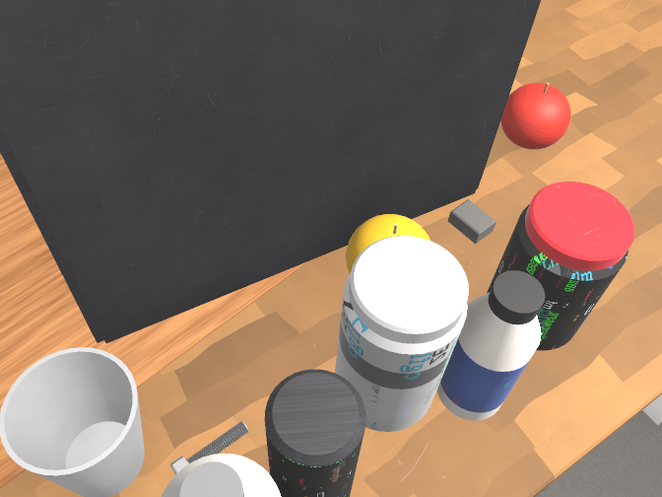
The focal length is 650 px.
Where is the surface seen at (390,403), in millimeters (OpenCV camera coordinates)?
(39, 101, 426)

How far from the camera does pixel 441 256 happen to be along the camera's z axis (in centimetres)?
38.8

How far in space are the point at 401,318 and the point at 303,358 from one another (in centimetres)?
16.1

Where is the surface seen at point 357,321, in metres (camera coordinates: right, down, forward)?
(0.015, 0.043, 0.378)

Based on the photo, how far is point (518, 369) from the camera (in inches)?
16.45

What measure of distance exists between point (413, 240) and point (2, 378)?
0.33 metres

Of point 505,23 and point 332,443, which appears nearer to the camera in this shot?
point 332,443

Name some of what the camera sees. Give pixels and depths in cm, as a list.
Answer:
- block [472, 221]: 57.2 cm
- bottle [493, 346]: 40.1 cm
- jar [400, 327]: 35.8 cm

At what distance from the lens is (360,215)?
54.3 cm

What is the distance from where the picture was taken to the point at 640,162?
0.65 meters

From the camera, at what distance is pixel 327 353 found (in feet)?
1.66

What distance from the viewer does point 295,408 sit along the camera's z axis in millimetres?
337

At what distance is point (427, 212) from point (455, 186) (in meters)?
0.03

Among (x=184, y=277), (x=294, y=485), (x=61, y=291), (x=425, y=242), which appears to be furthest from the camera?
(x=61, y=291)

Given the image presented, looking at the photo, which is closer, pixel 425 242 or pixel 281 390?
pixel 281 390

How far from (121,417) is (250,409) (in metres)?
0.09

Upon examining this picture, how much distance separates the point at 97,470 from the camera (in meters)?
0.37

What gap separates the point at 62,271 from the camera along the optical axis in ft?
1.39
